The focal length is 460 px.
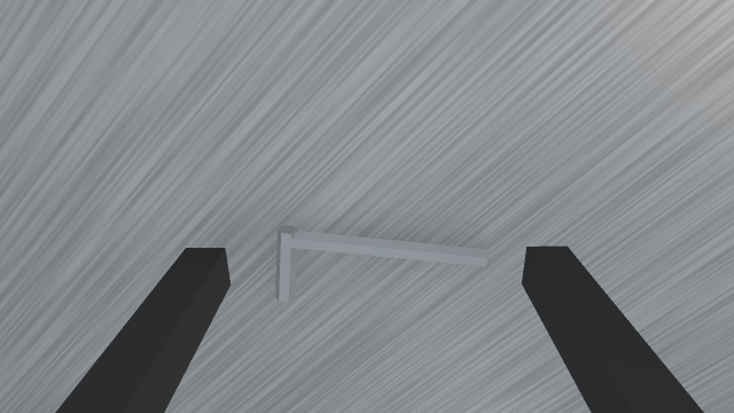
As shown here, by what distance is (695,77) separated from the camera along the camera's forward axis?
0.111 metres

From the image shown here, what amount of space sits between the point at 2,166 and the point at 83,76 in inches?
1.42

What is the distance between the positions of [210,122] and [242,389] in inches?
3.52

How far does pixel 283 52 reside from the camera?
110 mm

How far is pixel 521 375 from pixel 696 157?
0.082 m

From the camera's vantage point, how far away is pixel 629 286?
135 millimetres

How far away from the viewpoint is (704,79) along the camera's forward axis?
112mm

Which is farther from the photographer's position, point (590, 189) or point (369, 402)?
point (369, 402)

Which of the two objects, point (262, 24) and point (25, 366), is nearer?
point (262, 24)

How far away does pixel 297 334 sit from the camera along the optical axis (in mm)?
144

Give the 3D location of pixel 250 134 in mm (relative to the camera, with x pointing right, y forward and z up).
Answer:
(-30, 118, 18)

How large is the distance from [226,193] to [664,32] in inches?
4.52

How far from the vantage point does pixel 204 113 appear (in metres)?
0.116

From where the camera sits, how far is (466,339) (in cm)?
14.3

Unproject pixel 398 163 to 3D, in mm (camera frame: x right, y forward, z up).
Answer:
(8, 121, 11)

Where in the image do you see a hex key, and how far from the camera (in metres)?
(360, 247), 0.125 metres

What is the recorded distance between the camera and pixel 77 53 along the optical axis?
0.364 feet

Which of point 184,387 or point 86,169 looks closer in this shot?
point 86,169
